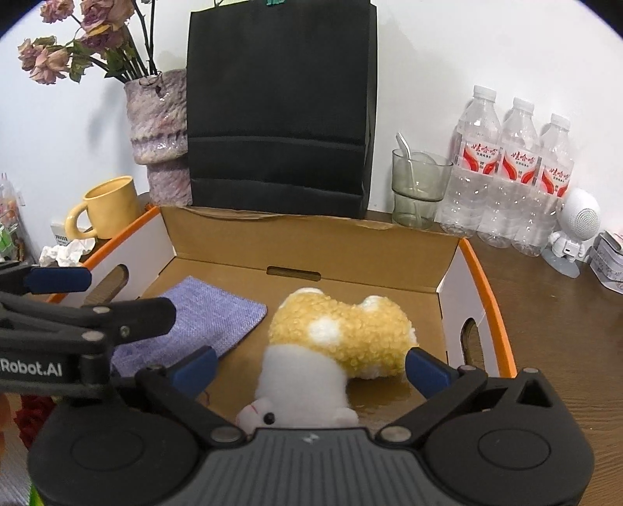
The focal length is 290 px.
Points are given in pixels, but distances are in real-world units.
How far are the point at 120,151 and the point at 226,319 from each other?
593 mm

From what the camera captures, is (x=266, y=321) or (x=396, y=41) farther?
(x=396, y=41)

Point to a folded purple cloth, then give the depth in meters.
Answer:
(194, 315), 0.234 meters

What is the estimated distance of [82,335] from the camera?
6.7cm

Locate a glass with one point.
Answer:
(419, 190)

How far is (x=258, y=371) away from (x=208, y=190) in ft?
0.957

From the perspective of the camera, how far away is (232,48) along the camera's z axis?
0.265 m

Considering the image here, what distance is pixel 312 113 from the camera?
29.1cm

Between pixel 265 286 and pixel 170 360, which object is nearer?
pixel 170 360

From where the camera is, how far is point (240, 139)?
33.8cm

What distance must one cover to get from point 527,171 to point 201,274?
439 mm

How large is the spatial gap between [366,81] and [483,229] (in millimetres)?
275

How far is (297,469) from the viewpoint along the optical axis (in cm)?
4.6

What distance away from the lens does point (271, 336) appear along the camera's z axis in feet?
0.599

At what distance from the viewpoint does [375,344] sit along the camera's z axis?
173 mm

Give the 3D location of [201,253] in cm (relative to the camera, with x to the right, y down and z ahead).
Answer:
(-13.1, -3.1, 32.0)

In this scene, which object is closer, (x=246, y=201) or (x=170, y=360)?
(x=170, y=360)

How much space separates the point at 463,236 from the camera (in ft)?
1.287

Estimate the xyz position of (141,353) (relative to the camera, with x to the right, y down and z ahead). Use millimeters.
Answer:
(-132, 56, 190)
